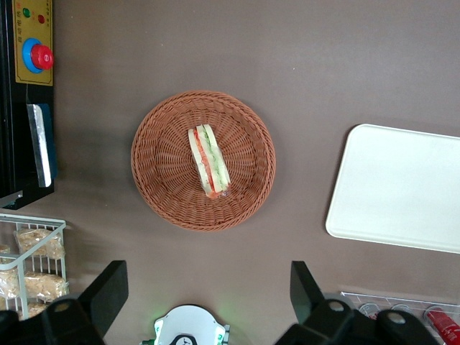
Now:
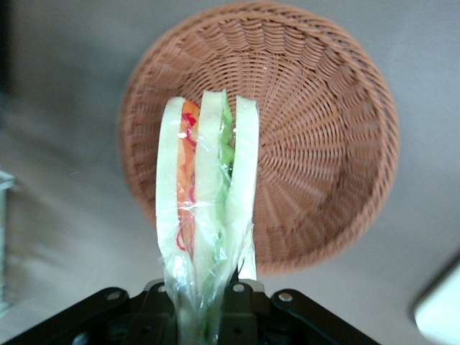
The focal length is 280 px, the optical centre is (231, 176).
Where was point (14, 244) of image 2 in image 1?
[71, 269]
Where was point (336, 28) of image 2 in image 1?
[224, 94]
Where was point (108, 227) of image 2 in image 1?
[134, 234]
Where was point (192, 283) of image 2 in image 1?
moved
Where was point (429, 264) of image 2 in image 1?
[321, 195]
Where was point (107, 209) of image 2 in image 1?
[130, 222]
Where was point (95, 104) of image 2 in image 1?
[111, 160]
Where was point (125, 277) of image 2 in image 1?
[152, 266]
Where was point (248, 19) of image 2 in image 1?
[183, 99]
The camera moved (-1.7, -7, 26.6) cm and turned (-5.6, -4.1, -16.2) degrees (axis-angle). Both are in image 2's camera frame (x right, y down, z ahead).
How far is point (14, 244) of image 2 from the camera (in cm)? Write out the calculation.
In image 1: (71, 269)
Lens distortion: small
Corrected for the turn = (71, 269) rotated by (5.6, 4.1, 16.2) degrees = (85, 195)
Shift in x = 85 − 14 = 71 px
Pixels from centre = 85 − 231 = -146 px
Depth = (focal length × move right − pixels from centre × move ahead) / shift = (280 × (-1.7) − (-146) × 26.6) / 71 = (-476 − (-3883.6)) / 71 = 3407.6 / 71 = 48.0 cm
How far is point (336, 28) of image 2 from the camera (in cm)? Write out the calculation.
In image 1: (224, 94)
Lens distortion: small
Corrected for the turn = (224, 94) rotated by (5.6, 4.1, 16.2) degrees = (272, 68)
Shift in x = 272 − 336 = -64 px
Pixels from centre = 272 − 231 = 41 px
Depth = (focal length × move right − pixels from centre × move ahead) / shift = (280 × (-1.7) − 41 × 26.6) / (-64) = (-476 − 1090.6) / (-64) = -1566.6 / (-64) = 24.5 cm
